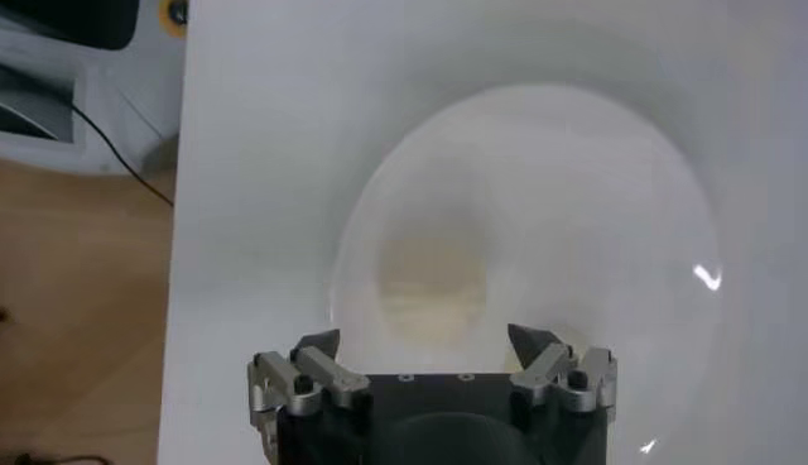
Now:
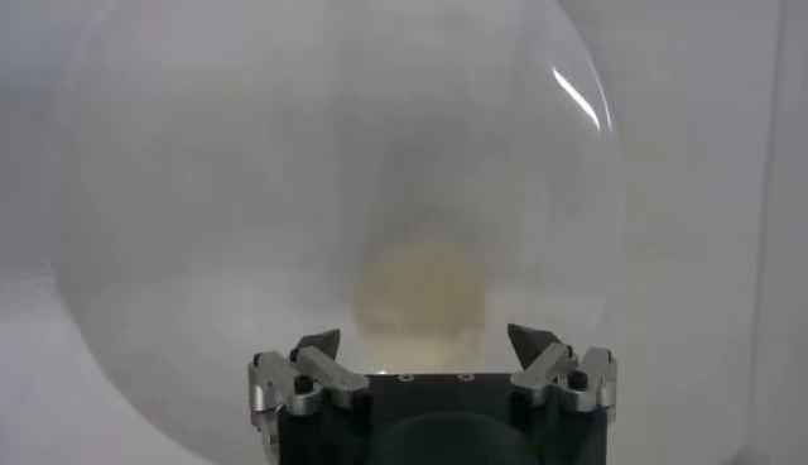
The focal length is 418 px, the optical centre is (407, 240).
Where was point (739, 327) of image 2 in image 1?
out of view
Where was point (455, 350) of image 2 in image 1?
hidden
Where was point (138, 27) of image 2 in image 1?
[393, 167]
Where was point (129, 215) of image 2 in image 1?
[368, 291]
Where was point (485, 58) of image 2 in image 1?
[622, 198]
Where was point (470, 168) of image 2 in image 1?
[600, 276]
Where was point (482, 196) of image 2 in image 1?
[607, 297]
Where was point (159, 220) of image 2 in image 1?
[387, 297]
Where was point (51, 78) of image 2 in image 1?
[335, 197]
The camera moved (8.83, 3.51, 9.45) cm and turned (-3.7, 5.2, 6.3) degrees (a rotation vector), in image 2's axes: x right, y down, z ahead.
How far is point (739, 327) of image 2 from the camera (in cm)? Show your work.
In image 1: out of view, so can't triangulate
Depth ≈ 34.7 cm
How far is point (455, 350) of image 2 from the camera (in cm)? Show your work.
In image 1: hidden, so can't triangulate
Depth ≈ 26.3 cm
